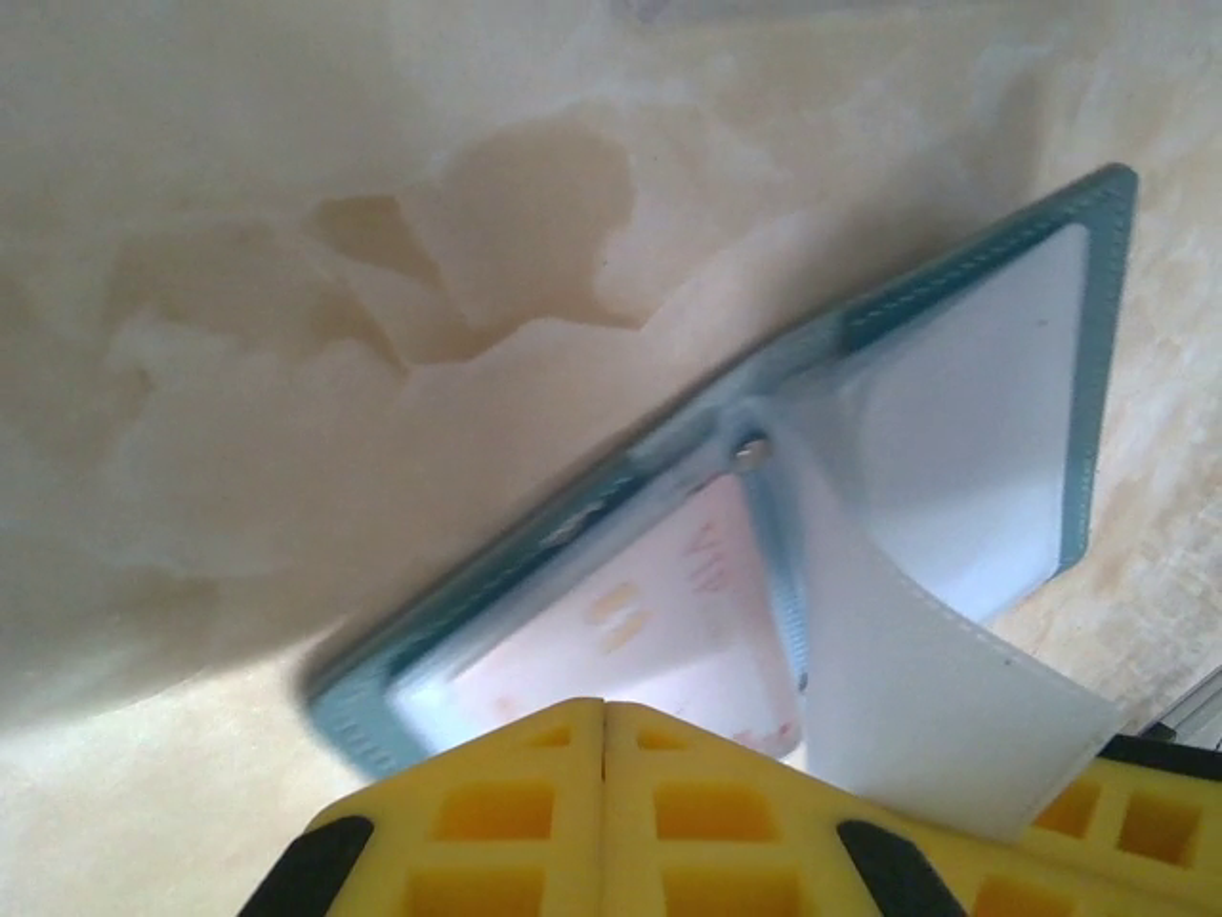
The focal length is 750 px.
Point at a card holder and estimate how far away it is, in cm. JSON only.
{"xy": [888, 463], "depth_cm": 14.3}
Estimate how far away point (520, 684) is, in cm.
11.2
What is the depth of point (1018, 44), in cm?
12.7
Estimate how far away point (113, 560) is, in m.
0.081
